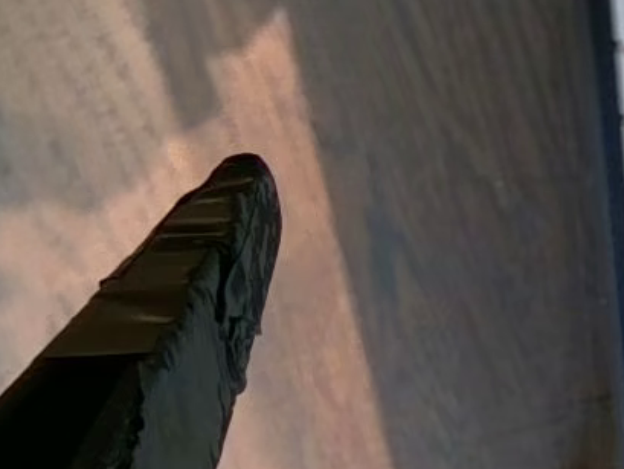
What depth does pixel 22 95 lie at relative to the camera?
334 mm

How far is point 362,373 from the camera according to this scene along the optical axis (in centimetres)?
40.1

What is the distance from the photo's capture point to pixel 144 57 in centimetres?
33.6

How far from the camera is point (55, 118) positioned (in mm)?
339

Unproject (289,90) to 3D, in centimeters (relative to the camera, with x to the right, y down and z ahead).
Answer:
(-0.6, -4.9, 35.0)

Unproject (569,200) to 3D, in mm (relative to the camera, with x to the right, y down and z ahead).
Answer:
(104, -14, 391)

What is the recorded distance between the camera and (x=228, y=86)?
34.6 centimetres

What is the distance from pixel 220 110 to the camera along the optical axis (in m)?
0.348

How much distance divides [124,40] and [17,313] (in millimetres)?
99

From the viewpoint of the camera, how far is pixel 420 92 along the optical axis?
35.9cm

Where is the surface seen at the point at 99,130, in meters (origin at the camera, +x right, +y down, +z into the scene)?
(-0.065, -0.033, 0.343)

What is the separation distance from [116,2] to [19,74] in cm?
3.6

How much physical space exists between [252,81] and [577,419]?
0.704 ft

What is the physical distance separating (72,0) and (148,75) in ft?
0.101

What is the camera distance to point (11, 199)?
34.5 centimetres

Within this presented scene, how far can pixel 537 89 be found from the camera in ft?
1.211
